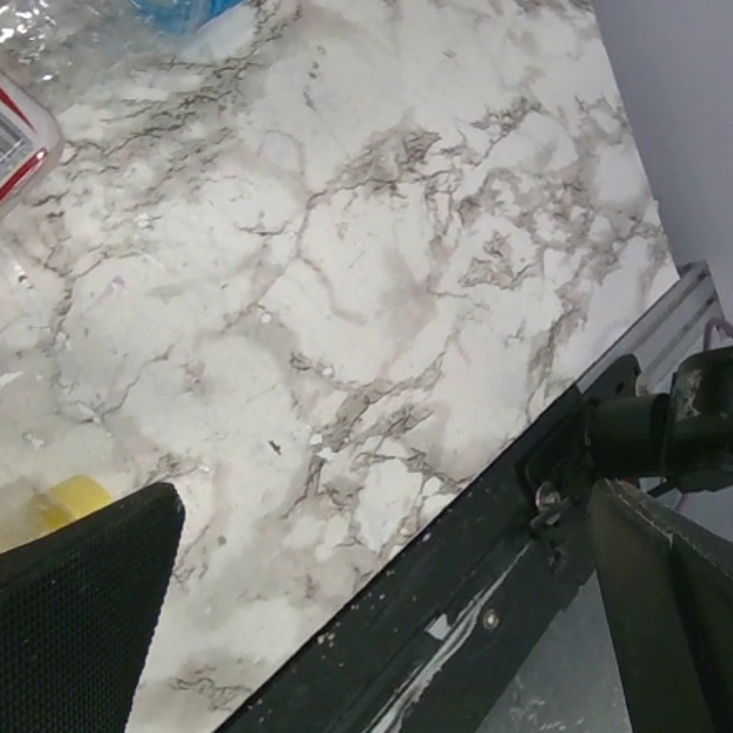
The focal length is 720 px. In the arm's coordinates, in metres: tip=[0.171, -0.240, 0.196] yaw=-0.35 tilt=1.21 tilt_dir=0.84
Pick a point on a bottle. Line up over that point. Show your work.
Bottle: pixel (22, 513)
Spot straight below the gripper: (55, 515)
Error right in the picture ≈ -0.014 m
Error up in the picture ≈ 0.000 m
Picture right, in the arm's axes = (cos(yaw), sin(yaw)) = (cos(-0.35), sin(-0.35)) = (0.939, -0.343)
Picture up, in the arm's axes = (-sin(yaw), cos(yaw)) = (0.343, 0.939)
Move = error right × picture right + error up × picture up = -0.014 × (0.939, -0.343) + 0.000 × (0.343, 0.939) = (-0.013, 0.005) m
New position = tip + move = (0.171, -0.240) + (-0.013, 0.005) = (0.158, -0.235) m
Length of the move = √((-0.013)² + 0.005²) = 0.014 m
Lined up to begin with (within 0.02 m)? 0.014 < 0.02, so yes
